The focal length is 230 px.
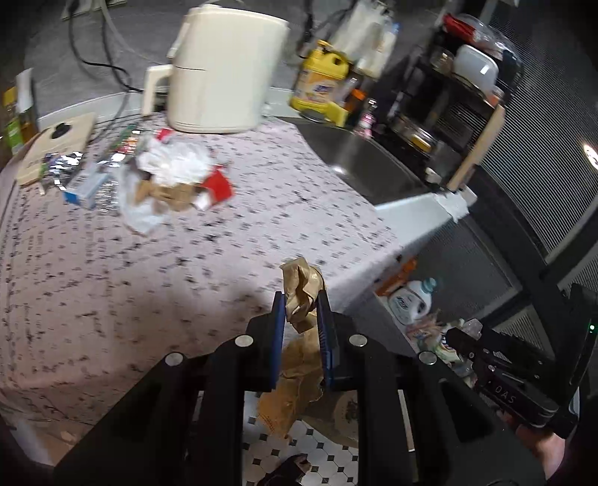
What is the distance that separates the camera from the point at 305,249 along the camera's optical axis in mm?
288

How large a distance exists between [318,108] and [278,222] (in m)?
0.54

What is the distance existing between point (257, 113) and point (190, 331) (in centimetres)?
41.5

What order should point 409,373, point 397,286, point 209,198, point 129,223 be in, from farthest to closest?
point 397,286 > point 209,198 > point 129,223 > point 409,373

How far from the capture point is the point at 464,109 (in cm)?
59.8

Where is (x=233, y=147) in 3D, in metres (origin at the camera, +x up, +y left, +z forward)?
(0.170, 0.121, 0.389)

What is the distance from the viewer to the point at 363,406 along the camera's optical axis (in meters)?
0.05

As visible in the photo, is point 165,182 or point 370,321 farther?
point 370,321

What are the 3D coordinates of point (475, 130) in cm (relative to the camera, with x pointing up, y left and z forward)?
(41.0, -66.0, 59.5)

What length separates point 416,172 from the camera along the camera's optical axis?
60.3 cm

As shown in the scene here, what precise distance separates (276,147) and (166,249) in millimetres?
291

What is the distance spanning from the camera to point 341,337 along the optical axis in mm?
81

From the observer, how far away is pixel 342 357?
7.1cm

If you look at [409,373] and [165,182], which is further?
[165,182]

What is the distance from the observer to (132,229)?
0.722ft

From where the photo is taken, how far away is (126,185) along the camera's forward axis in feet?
0.70

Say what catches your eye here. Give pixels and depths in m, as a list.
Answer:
- patterned counter (150, 262): 0.206 m
- crumpled brown paper bag (301, 295): 0.124 m
- cream air fryer (221, 71): 0.296 m

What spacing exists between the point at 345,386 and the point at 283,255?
0.21 meters
